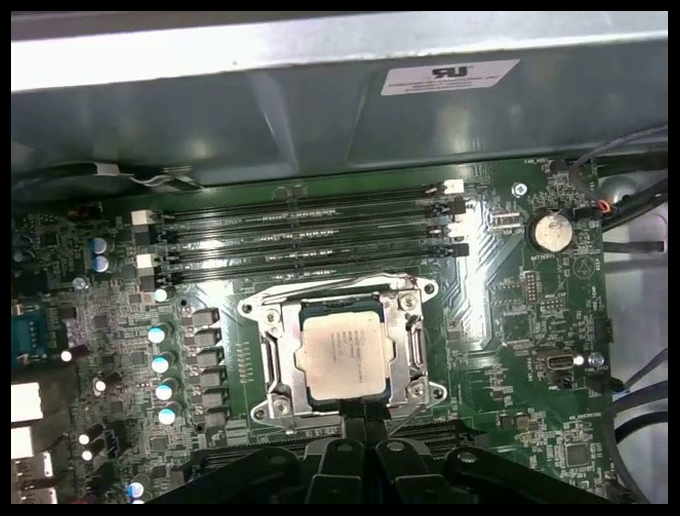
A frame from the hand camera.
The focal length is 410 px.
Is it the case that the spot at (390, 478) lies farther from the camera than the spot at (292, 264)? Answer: No
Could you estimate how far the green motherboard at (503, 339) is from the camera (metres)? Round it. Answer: About 0.22 meters
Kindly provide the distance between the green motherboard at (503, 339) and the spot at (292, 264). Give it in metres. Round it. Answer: About 0.12 meters
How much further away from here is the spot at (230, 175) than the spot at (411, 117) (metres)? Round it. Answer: About 0.06 meters
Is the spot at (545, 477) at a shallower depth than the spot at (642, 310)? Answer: Yes
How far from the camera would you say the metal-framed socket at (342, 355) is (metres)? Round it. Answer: About 0.21 meters
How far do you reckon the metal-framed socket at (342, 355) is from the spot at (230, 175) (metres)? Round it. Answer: About 0.10 meters
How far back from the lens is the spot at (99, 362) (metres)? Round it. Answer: About 0.21 meters
